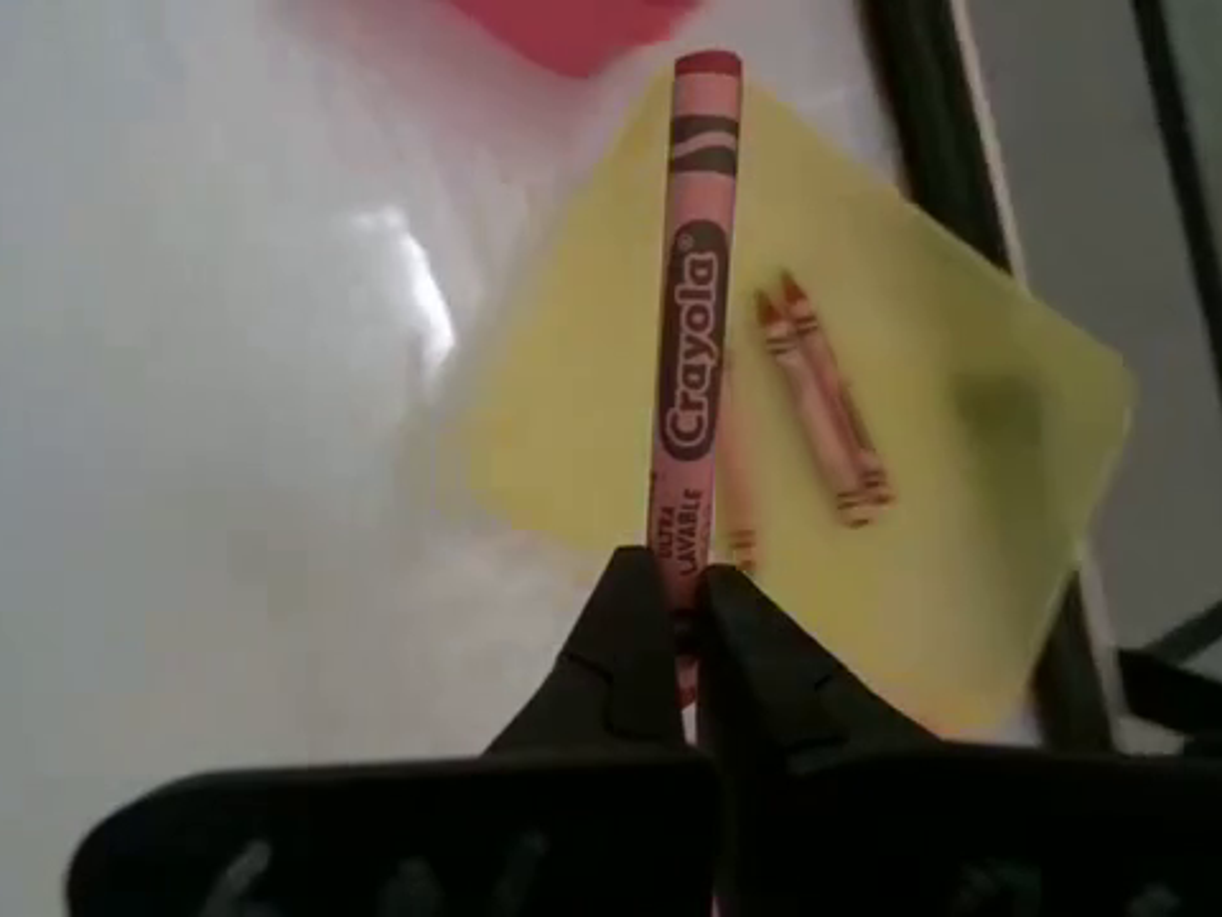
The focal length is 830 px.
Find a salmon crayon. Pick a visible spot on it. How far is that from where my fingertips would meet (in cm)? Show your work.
Where the fingertips would meet: at (675, 603), depth ≈ 10.9 cm
Salmon crayon: at (703, 156), depth ≈ 9.2 cm
Ahead = object depth − fingertip depth = 9.2 − 10.9 = -1.7 cm
Right of the fingertips ≈ 0.2 cm
Down from the fingertips ≈ -5.3 cm
Total distance = √(ahead² + right² + down²) = √((-1.7)² + 0.2² + (-5.3)²) = 5.6 cm
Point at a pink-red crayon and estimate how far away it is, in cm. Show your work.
Location: (800, 306)
Edge pixels: (784, 273), (885, 504)
Size in the image = √((885 − 784)² + (504 − 273)²) = 252 px
Real size ≈ 8.5 cm
Distance = focal length × real size ÷ size in the image = 830 × 8.5 ÷ 252 = 28.0 cm
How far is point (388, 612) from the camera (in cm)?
22.0
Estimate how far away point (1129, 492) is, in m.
1.305
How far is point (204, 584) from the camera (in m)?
0.207
